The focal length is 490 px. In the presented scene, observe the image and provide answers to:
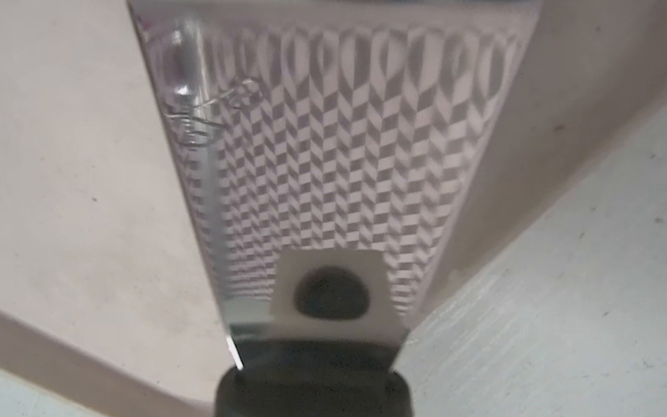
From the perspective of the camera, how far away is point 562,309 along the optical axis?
0.460 ft

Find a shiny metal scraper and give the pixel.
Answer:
(328, 150)

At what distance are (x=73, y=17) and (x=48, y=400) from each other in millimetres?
125

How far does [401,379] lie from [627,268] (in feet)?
0.266

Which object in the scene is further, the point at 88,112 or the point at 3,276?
the point at 3,276

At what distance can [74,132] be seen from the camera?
10.4 cm

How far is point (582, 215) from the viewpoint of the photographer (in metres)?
0.124

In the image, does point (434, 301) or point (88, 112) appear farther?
point (434, 301)

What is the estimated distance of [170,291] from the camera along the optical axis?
0.430 feet

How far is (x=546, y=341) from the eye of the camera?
146 millimetres

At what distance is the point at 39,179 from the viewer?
11.0 cm

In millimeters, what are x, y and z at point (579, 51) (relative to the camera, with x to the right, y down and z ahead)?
(46, -28, 103)

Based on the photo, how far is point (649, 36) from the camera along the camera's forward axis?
10.3cm

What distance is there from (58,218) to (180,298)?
0.038 meters

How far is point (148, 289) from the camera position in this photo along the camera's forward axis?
0.130 metres

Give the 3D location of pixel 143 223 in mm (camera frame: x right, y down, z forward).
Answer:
(-48, 4, 119)

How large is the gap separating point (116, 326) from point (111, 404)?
3.1 cm

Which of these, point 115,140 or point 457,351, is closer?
point 115,140
